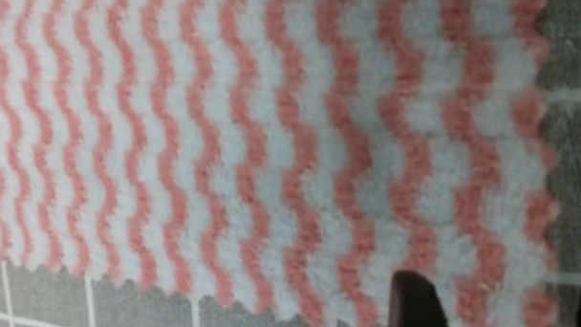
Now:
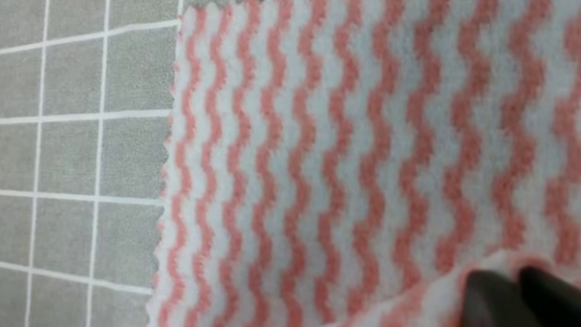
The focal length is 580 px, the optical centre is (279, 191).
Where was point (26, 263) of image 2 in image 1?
out of view
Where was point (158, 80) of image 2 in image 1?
out of view
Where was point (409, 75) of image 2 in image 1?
out of view
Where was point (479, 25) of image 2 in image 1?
out of view
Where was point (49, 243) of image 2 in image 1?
out of view
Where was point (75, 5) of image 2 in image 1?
out of view
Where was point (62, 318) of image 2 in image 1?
out of view
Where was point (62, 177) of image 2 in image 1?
out of view
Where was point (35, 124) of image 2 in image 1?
out of view
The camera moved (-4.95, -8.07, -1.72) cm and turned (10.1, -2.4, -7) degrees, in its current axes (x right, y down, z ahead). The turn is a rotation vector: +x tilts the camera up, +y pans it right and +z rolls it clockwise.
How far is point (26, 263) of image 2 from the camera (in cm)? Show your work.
In image 1: out of view, so can't triangulate
Depth ≈ 30.0 cm
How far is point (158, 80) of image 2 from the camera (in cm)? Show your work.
In image 1: out of view, so can't triangulate
Depth ≈ 25.2 cm
